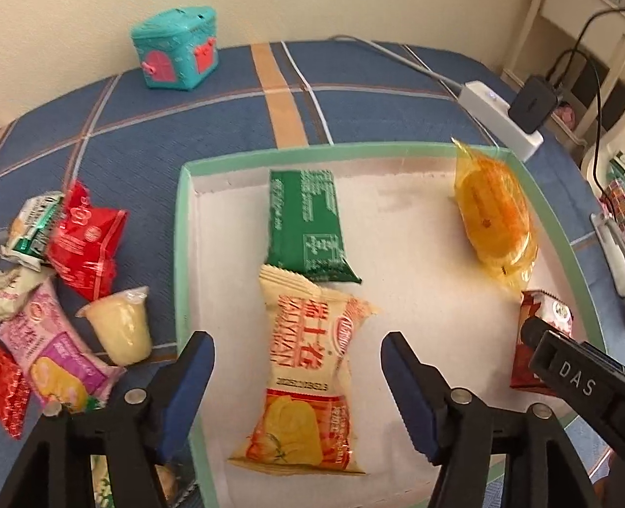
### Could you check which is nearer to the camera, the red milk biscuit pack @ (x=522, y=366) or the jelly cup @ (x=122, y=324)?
Going with the jelly cup.

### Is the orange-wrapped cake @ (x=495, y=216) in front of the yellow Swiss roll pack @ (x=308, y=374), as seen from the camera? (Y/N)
N

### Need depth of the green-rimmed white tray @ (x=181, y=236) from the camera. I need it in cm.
15.9 cm or so.

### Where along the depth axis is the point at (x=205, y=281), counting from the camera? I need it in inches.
Approximately 6.8 in.

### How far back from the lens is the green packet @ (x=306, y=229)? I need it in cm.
16.8 cm.

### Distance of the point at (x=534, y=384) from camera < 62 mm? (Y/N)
N

